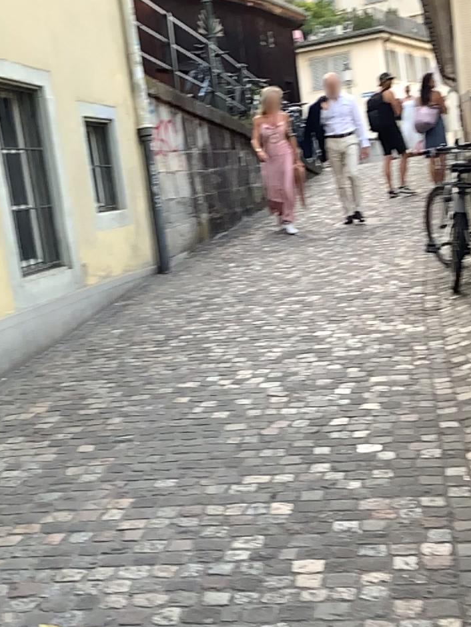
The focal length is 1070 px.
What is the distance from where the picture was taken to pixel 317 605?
308 cm

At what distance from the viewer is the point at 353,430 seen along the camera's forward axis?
463 centimetres

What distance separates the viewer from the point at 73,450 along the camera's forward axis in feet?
15.8

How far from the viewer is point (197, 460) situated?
448cm

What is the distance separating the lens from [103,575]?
11.3 ft
